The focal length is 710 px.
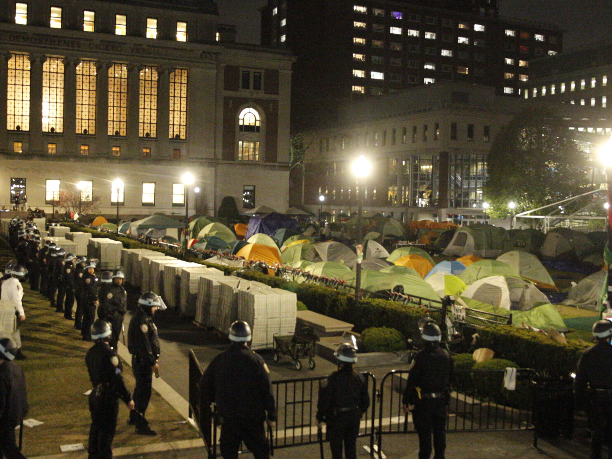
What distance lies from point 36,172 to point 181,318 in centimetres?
5936

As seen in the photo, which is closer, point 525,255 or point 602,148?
point 602,148

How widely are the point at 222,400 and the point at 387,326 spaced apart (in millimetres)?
10132

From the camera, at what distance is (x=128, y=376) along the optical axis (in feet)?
43.7

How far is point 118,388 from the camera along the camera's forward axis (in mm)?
8467

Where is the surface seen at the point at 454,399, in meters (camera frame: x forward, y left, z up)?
(12.51, -2.62, -2.99)

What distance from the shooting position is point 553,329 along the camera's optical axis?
14.9 metres

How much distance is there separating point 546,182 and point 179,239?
123 feet

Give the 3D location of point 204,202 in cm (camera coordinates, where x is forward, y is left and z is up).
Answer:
(7974, 1129, 300)

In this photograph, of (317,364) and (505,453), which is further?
(317,364)

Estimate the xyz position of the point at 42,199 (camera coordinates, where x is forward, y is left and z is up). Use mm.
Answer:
(74583, 27167, 3045)

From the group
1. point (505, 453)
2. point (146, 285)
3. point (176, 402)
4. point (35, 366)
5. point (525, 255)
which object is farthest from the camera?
point (525, 255)

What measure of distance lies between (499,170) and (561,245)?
23.3m

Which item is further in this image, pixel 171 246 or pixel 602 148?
pixel 171 246

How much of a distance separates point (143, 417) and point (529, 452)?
5.57m

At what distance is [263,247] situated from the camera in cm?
3257

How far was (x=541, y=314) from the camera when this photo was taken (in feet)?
57.5

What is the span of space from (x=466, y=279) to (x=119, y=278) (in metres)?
14.6

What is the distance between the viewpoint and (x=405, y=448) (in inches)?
395

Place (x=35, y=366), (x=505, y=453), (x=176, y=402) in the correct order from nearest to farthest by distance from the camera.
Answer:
(x=505, y=453)
(x=176, y=402)
(x=35, y=366)

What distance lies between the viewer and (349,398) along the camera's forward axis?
7933 millimetres

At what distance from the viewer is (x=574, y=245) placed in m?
45.3

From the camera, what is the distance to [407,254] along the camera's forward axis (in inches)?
1174
